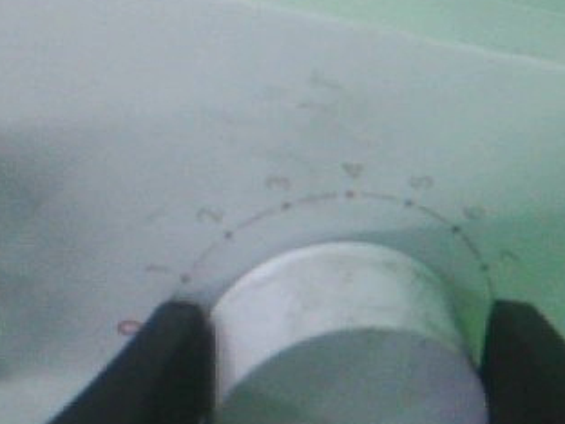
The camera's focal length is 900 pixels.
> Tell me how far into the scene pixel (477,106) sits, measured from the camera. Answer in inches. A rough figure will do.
I'd estimate 4 in.
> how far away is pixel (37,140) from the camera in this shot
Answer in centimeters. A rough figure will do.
I'd say 10 cm.
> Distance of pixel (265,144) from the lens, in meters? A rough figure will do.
0.10 m, roughly.
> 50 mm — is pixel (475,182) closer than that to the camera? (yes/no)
no
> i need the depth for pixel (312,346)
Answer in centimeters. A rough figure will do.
About 10 cm.
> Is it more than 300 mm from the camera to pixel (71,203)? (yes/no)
no
